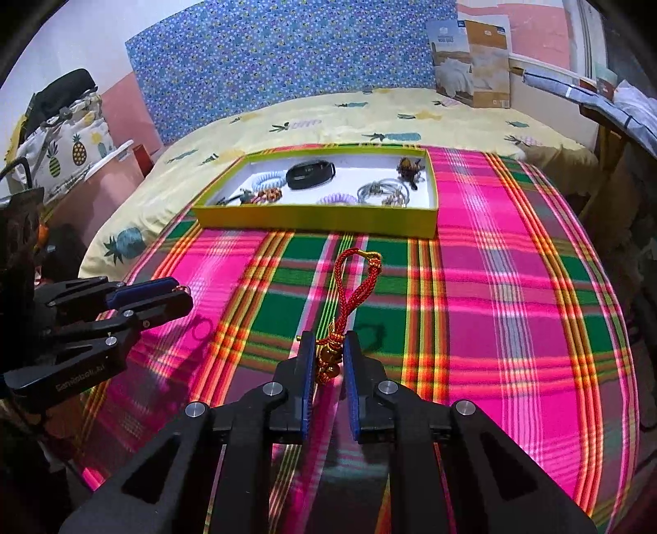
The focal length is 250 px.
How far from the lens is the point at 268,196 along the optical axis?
0.976 feet

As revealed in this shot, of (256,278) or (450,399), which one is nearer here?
(450,399)

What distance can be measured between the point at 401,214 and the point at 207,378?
20.6 centimetres

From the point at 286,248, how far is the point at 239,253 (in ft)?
0.170

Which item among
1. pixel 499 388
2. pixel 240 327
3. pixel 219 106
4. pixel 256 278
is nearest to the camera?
pixel 499 388

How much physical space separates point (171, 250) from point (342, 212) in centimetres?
21.8

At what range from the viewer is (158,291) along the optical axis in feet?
0.525

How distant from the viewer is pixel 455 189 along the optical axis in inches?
10.65

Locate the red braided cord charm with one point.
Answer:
(355, 282)

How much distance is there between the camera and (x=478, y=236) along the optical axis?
0.215 m

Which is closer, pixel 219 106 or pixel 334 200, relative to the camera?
pixel 334 200

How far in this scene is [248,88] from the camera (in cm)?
106.7

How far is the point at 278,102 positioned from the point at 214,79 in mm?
406

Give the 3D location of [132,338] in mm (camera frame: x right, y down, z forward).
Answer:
(-109, 35, 107)

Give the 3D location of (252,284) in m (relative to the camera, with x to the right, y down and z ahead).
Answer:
(-0.065, 0.008, 0.215)

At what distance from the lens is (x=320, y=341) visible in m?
0.128

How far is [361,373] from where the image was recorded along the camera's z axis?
0.292 ft

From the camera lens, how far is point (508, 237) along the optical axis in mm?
206
